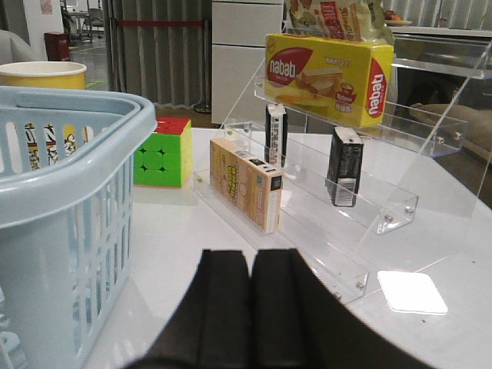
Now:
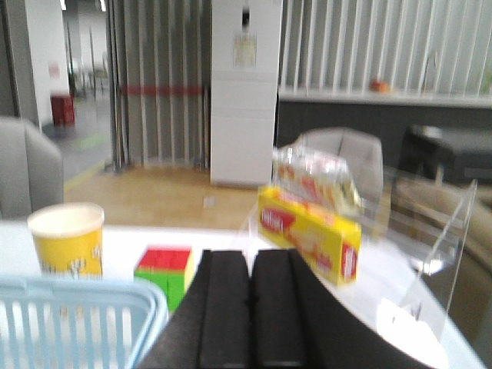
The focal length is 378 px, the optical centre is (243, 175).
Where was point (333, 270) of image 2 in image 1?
[356, 103]
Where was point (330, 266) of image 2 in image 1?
[353, 99]
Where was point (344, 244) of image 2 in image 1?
[374, 60]
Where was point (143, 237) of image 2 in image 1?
hidden
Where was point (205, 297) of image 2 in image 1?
on the gripper
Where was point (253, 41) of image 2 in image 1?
out of view
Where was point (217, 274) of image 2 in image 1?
on the gripper
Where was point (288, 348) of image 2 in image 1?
on the gripper
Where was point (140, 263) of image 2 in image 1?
hidden
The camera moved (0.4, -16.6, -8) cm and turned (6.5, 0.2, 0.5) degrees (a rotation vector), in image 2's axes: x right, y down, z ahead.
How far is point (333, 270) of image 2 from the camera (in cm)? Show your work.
Same point in image 1: (356, 103)
Lens distortion: small
Corrected for the turn = (356, 103) rotated by (-6.5, -0.2, -0.5) degrees = (352, 146)
Parallax in y = 146 − 270 = -124 px
Pixels from centre = 146 − 175 = -29 px
Depth = (focal length × move down − pixels from centre × move ahead) / parallax = (378 × (-16.6) − (-29) × (-8)) / (-124) = (-6274.8 − 232) / (-124) = -6506.8 / (-124) = 52.5 cm
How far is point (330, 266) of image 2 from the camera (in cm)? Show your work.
Same point in image 1: (353, 99)
Lens distortion: small
Corrected for the turn = (353, 99) rotated by (-6.5, -0.2, -0.5) degrees = (349, 142)
Parallax in y = 142 − 266 = -124 px
Pixels from centre = 142 − 175 = -33 px
Depth = (focal length × move down − pixels from centre × move ahead) / parallax = (378 × (-16.6) − (-33) × (-8)) / (-124) = (-6274.8 − 264) / (-124) = -6538.8 / (-124) = 52.7 cm
